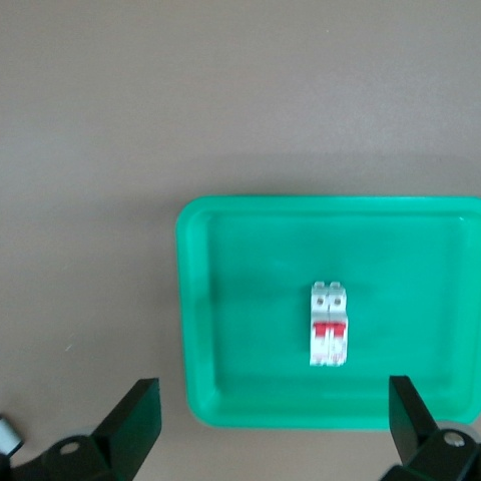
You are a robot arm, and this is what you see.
Where should a robot be, left or right of the breaker, to pull it away from the side edge of the picture it's nearest?
Answer:
Left.
Assuming grippers parked at each side edge of the image and the closer one picks things up, will the left gripper pick up the breaker?
Answer:
No.
